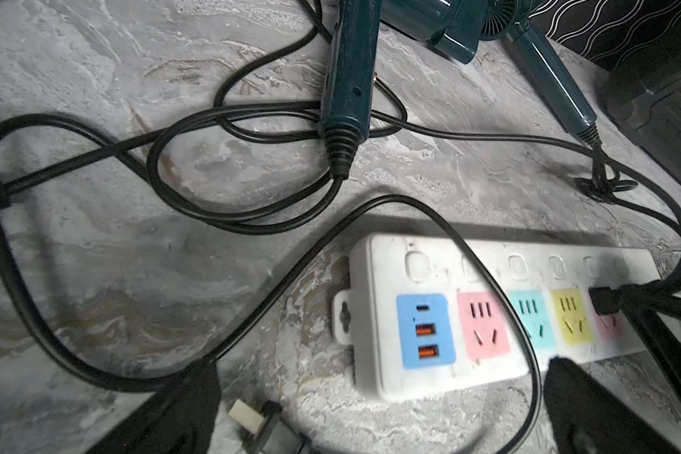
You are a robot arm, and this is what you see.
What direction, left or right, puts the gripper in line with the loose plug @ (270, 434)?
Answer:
Left.
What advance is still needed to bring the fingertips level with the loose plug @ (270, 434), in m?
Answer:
0.021 meters.
